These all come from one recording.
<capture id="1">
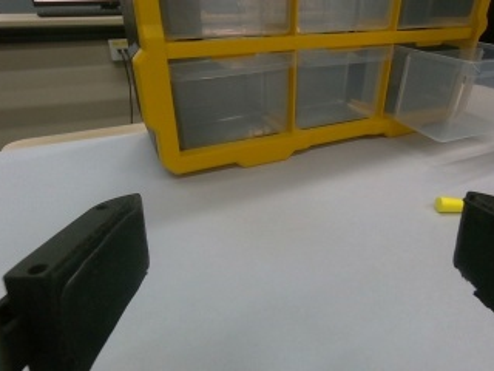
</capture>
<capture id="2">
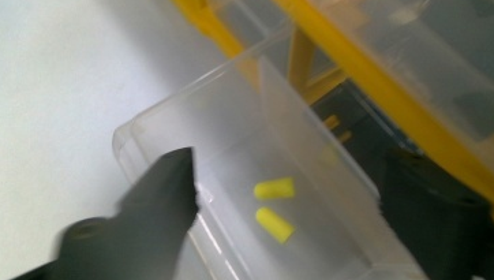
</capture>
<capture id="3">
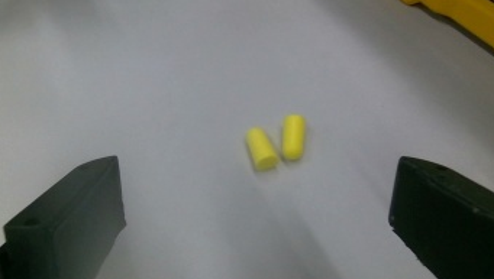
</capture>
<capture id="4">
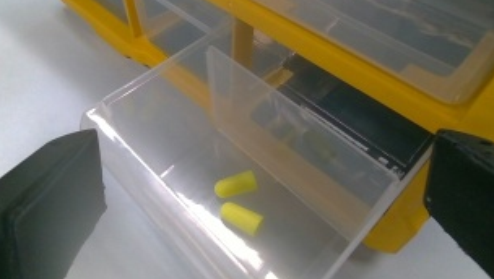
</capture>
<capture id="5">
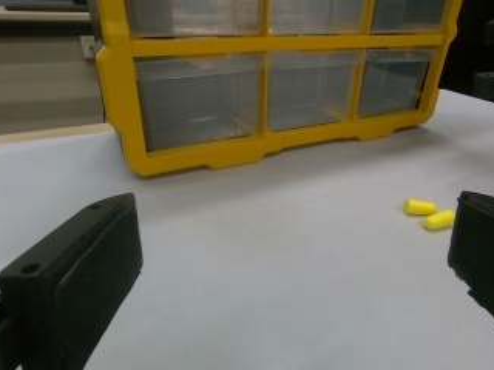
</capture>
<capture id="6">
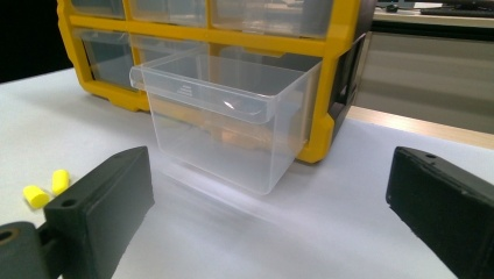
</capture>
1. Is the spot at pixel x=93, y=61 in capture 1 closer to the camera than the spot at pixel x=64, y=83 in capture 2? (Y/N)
N
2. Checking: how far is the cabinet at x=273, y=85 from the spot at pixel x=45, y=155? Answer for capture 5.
24.8 cm
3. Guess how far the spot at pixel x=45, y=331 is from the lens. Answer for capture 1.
6.1 cm
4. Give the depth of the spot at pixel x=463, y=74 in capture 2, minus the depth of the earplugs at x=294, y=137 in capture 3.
-8.5 cm
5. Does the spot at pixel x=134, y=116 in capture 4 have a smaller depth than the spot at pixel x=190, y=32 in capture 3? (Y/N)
Y
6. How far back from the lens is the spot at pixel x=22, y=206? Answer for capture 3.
16.3 cm
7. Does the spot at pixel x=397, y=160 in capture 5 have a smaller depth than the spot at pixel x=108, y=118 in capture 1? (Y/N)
Y
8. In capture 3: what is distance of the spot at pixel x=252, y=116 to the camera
19.3 cm
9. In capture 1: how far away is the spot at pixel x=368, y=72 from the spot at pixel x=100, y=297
36.5 cm
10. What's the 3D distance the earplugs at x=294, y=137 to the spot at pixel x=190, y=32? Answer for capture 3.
12.9 cm
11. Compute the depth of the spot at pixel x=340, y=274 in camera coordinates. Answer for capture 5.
21.0 cm
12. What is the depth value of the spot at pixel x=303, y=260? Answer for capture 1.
22.1 cm
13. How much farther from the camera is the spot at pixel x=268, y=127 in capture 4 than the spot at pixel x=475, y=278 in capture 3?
12.4 cm
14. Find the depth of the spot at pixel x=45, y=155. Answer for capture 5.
35.8 cm
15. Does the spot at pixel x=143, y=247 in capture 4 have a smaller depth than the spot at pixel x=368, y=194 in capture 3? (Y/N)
N
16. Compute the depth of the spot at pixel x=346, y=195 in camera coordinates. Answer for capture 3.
16.2 cm
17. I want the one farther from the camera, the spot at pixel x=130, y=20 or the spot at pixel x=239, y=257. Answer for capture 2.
the spot at pixel x=130, y=20
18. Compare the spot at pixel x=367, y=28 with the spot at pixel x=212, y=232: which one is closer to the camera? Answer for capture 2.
the spot at pixel x=367, y=28
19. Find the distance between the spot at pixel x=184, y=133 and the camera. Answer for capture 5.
31.9 cm
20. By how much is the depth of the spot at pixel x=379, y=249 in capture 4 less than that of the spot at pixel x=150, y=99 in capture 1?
6.3 cm
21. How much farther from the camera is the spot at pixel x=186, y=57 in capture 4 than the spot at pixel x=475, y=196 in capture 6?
11.6 cm
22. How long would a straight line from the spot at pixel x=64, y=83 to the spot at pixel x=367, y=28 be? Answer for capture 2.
25.8 cm
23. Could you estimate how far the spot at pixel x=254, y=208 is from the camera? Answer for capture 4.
23.7 cm
